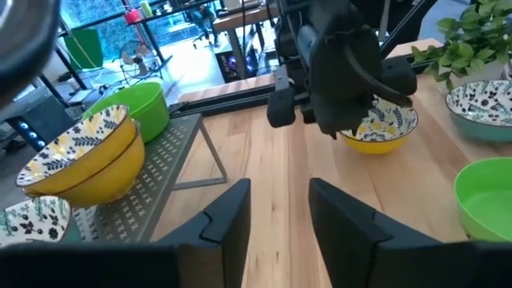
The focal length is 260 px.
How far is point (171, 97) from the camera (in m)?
3.170
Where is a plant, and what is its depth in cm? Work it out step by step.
Position in the image: (477, 34)
Edge pixels: (458, 20), (483, 70)
Size in pixels = √((483 - 458)² + (70 - 20)²) = 56 px
Real size ≈ 8.6 cm
Depth = focal length · real size / size in pixels = 260 · 8.6 / 56 = 39.9 cm
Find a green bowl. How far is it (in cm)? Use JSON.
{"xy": [484, 179], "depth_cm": 30.2}
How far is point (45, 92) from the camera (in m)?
3.095
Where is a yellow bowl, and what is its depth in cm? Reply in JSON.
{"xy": [106, 187], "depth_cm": 24.1}
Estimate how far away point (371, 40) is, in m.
0.206
